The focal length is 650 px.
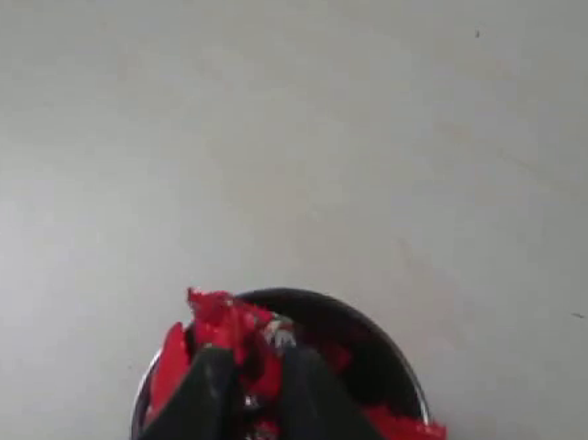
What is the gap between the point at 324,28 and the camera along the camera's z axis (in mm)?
302

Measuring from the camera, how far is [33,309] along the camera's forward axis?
0.793 ft

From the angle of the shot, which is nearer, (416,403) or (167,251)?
(416,403)

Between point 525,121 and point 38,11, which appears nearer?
point 525,121

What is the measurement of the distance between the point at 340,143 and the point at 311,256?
0.053m

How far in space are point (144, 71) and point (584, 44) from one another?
0.194 meters

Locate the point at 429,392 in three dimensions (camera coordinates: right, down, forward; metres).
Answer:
(0.045, 0.058, 0.222)

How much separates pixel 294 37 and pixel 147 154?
0.289 feet

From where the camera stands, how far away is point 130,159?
0.894 ft

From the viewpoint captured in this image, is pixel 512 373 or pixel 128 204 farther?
pixel 128 204

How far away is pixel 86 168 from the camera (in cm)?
27.1

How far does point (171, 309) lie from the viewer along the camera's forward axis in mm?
240

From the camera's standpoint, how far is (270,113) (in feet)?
0.920

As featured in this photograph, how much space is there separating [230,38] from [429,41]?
3.56 inches

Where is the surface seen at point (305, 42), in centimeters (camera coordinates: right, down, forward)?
(0.5, -8.1, 29.9)

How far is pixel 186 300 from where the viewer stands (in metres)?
0.241

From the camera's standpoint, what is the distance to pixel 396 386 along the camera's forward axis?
152 millimetres

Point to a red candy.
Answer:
(262, 439)
